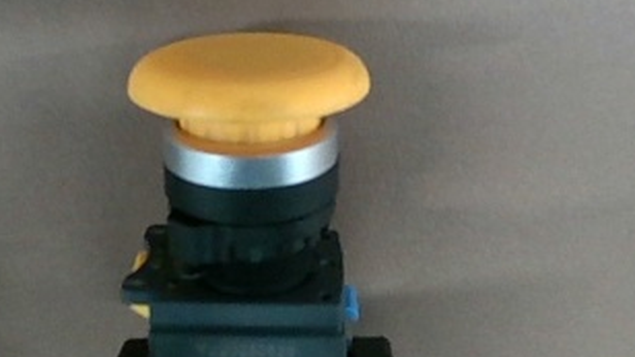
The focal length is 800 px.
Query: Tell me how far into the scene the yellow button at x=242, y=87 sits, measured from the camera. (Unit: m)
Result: The yellow button at x=242, y=87 sits about 0.132 m away.
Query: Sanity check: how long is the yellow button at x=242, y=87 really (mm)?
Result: It measures roughly 42 mm.
